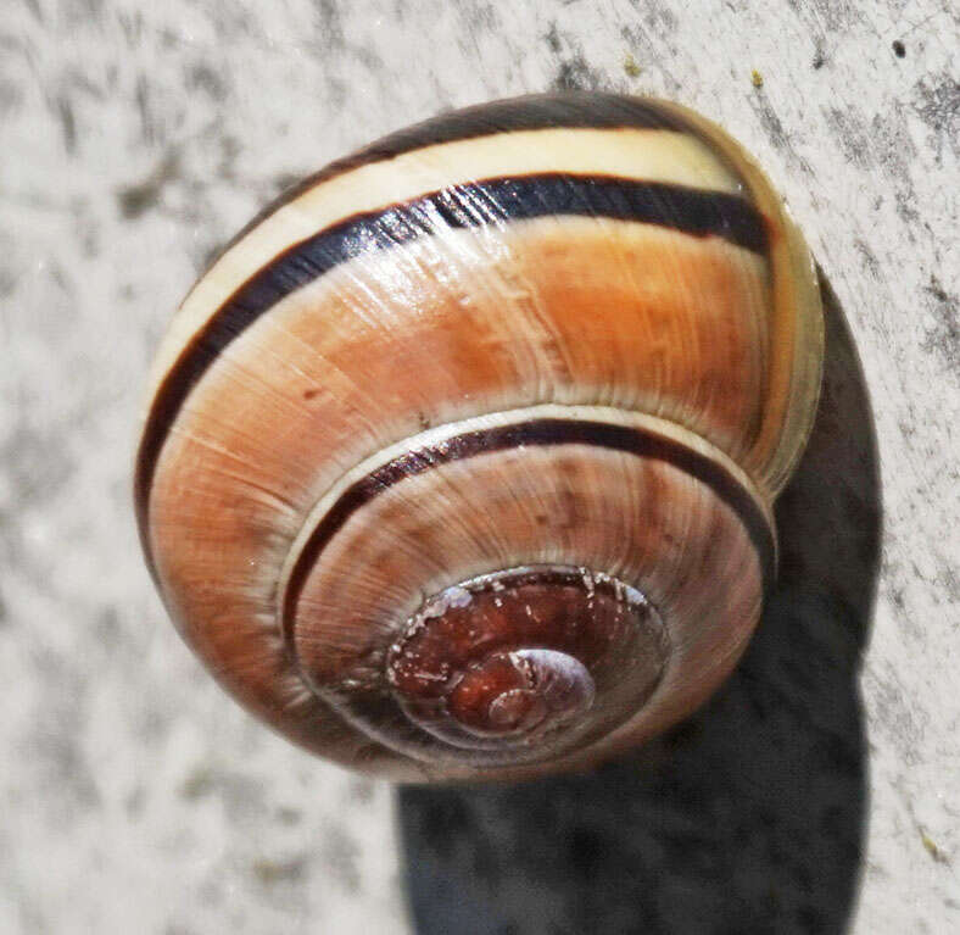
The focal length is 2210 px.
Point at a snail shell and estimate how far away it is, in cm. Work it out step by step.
Position in the image: (486, 435)
Endpoints: (247, 703), (740, 148)
Span in the image = sqrt((740 - 247)^2 + (703 - 148)^2) = 742 px
True span: about 2.1 cm
Depth = focal length * true span / span in the image = 2210 * 2.1 / 742 = 6.3 cm
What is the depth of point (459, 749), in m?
0.066
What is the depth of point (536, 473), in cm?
6.1
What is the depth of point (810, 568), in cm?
7.6
